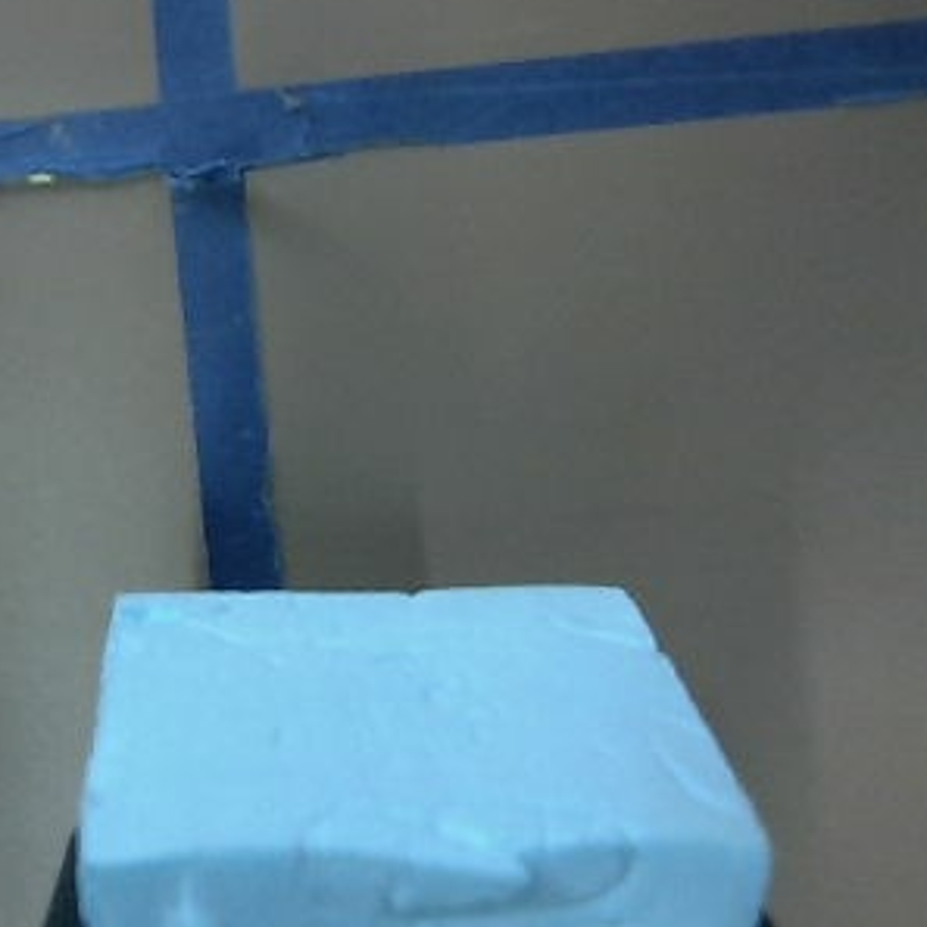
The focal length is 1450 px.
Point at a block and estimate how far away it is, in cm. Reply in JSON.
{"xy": [422, 853], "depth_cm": 12.8}
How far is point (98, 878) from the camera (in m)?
0.128
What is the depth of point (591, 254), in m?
0.192
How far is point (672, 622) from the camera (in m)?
0.197
